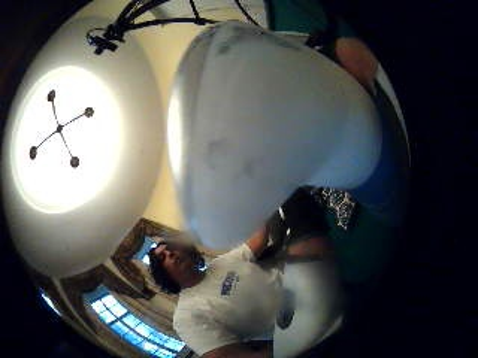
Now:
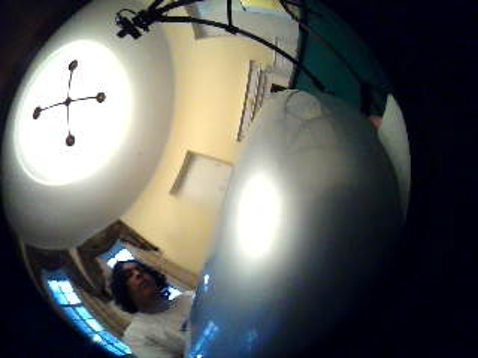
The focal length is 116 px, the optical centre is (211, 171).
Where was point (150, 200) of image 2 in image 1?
[164, 191]
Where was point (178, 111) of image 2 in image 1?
[166, 98]
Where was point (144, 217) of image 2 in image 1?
[164, 207]
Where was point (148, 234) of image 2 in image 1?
[172, 221]
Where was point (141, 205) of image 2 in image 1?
[157, 197]
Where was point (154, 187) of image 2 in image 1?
[165, 177]
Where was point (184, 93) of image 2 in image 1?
[166, 79]
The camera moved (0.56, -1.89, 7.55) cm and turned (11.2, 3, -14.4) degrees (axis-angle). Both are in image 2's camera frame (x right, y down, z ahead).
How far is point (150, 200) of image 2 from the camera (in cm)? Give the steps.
Same point in image 1: (164, 191)
Lens distortion: too large to triangulate
Estimated depth ≈ 305.9 cm
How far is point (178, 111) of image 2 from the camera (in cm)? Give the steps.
Same point in image 1: (166, 98)
Lens distortion: too large to triangulate
Estimated depth ≈ 329.7 cm
